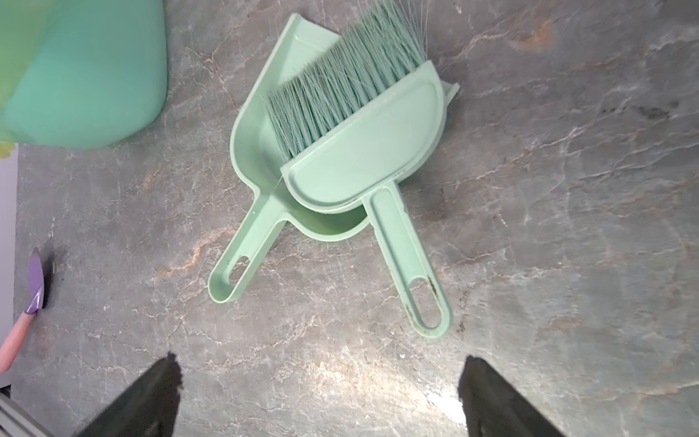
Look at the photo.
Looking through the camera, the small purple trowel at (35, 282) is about 49.2 centimetres away.
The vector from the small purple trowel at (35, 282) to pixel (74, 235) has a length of 13.7 centimetres.
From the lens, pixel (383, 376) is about 23.9 centimetres away.
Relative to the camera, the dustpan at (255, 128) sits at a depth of 26.9 centimetres.
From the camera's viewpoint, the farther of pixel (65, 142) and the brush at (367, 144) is pixel (65, 142).
